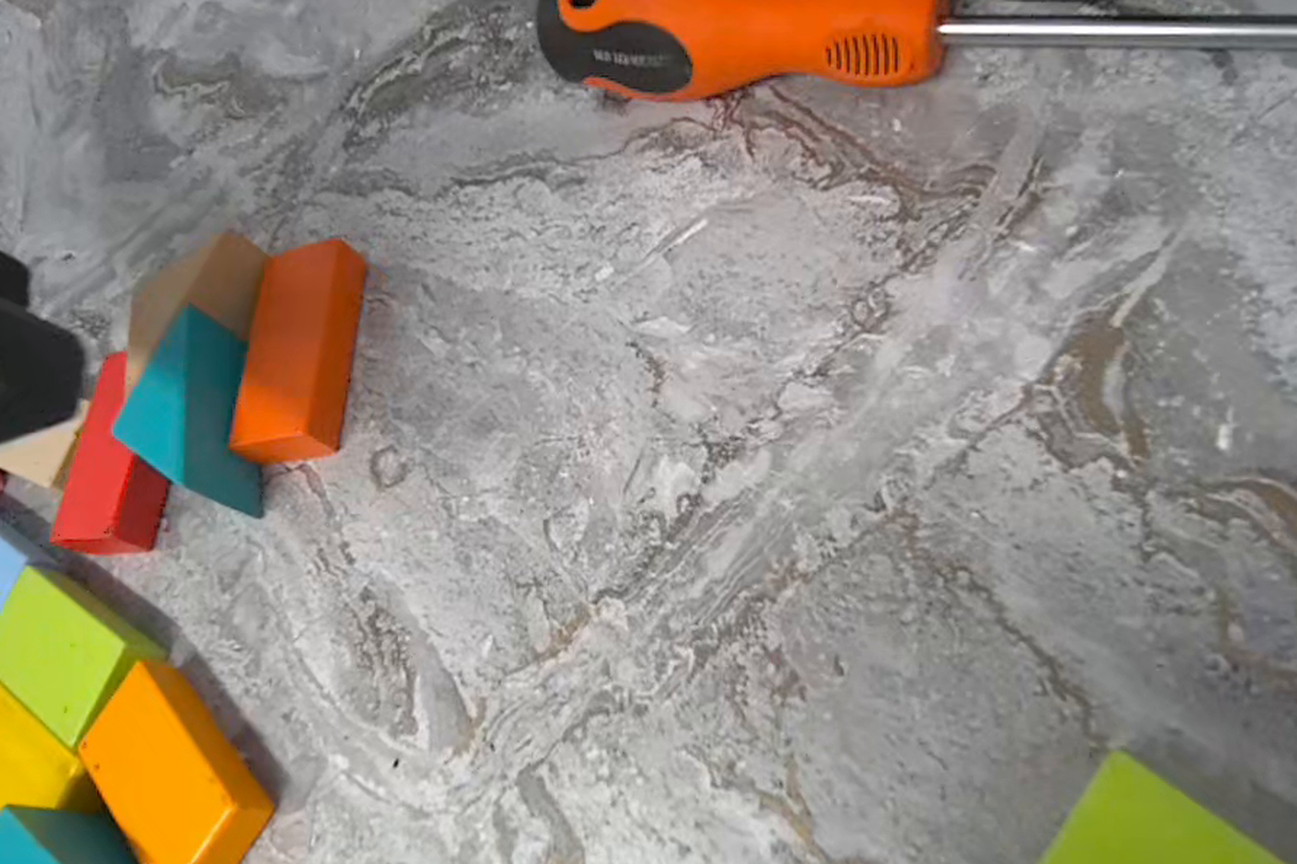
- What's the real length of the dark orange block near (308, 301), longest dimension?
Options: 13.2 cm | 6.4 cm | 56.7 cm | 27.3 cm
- 6.4 cm
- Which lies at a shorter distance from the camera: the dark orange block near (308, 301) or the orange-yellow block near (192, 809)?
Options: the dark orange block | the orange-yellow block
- the orange-yellow block
